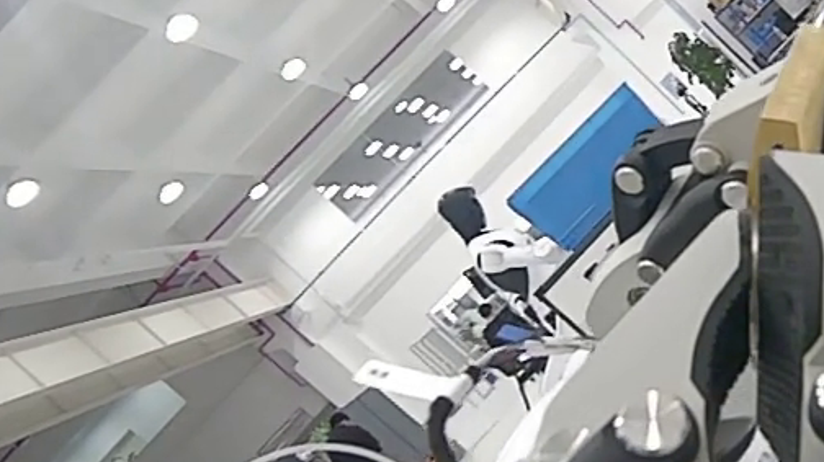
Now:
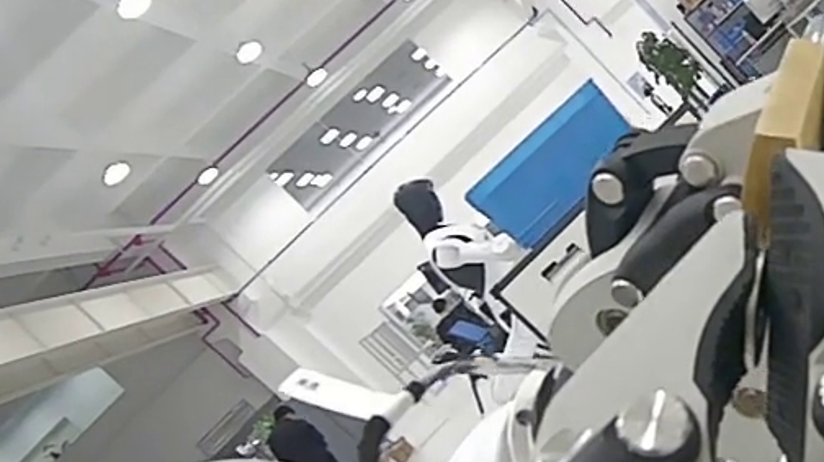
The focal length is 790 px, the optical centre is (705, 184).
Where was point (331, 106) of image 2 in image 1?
[373, 119]
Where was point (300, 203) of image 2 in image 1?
[347, 214]
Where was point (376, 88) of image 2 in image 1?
[416, 100]
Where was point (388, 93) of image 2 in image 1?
[428, 104]
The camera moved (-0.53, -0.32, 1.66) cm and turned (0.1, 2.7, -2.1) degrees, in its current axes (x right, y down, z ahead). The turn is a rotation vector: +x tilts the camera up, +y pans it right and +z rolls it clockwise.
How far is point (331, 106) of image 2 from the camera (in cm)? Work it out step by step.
Match in image 1: (373, 119)
Lens distortion: small
Corrected for the turn = (373, 119) rotated by (-0.1, -2.7, 2.1) degrees = (331, 106)
Disparity in x = 331 − 331 = 0 px, too small to triangulate
Depth by eye ≈ 569.3 cm
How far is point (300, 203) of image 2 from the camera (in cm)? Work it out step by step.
Match in image 1: (347, 214)
Lens distortion: small
Corrected for the turn = (347, 214) rotated by (-0.1, -2.7, 2.1) degrees = (300, 202)
Disparity in y = 202 − 203 = -1 px, too small to triangulate
Depth by eye ≈ 566.0 cm
